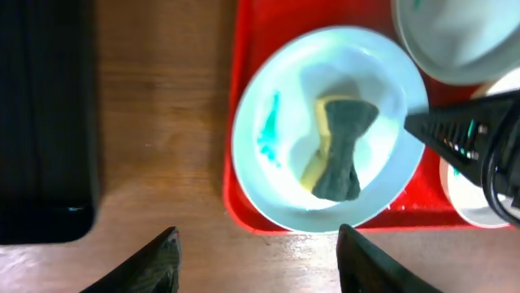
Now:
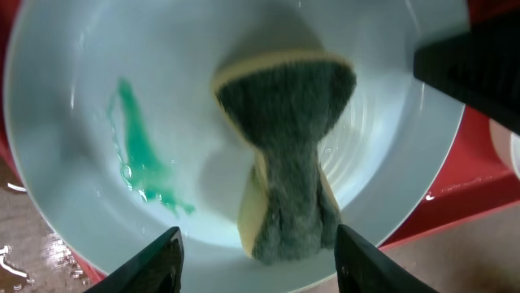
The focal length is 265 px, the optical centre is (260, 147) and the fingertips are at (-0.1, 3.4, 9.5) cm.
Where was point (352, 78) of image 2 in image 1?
[378, 112]
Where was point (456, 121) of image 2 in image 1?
[419, 153]
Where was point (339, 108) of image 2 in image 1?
[368, 124]
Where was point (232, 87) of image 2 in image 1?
[332, 103]
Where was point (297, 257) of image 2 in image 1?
[334, 197]
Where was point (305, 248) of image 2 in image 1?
[339, 193]
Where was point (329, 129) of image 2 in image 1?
[365, 133]
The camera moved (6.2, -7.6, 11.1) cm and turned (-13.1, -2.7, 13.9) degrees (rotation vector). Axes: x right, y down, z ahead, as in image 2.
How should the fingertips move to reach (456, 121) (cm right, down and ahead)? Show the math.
Same point in image 1: (419, 153)
Lens distortion: small
Corrected for the turn = (419, 153) rotated by (13.1, 2.7, -13.9) degrees = (432, 48)
Shift in y = 48 − 121 = -73 px
Pixels from centre = 48 − 147 = -99 px
Depth = (focal length × move down − pixels from centre × move ahead) / shift = (265 × (-7.6) − (-99) × 11.1) / (-73) = (-2014 − (-1098.9)) / (-73) = -915.1 / (-73) = 12.5 cm
Right of the camera ≈ 9.4 cm
Down from the camera ≈ -1.2 cm
Offset = (right, down, depth) − fingertips = (9.4, -1.2, 12.5) − (-0.1, 3.4, 9.5) = (9.5, -4.6, 3.0) cm
Between the fingers? no
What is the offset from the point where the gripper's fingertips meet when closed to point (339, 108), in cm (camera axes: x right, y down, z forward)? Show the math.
Same point in image 1: (368, 124)
Lens distortion: small
Corrected for the turn = (368, 124) rotated by (13.1, 2.7, -13.9) degrees = (373, 30)
Shift in y = 30 − 108 = -78 px
Pixels from centre = 30 − 147 = -117 px
Depth = (focal length × move down − pixels from centre × move ahead) / shift = (265 × (-7.6) − (-117) × 11.1) / (-78) = (-2014 − (-1298.7)) / (-78) = -715.3 / (-78) = 9.2 cm
Right of the camera = (x − centre x) × depth / focal length = (339 − 260) × 9.2 / 265 = 2.7 cm
Down from the camera = (y − centre y) × depth / focal length = (108 − 147) × 9.2 / 265 = -1.4 cm
Offset = (right, down, depth) − fingertips = (2.7, -1.4, 9.2) − (-0.1, 3.4, 9.5) = (2.8, -4.8, -0.3) cm
Between the fingers? no
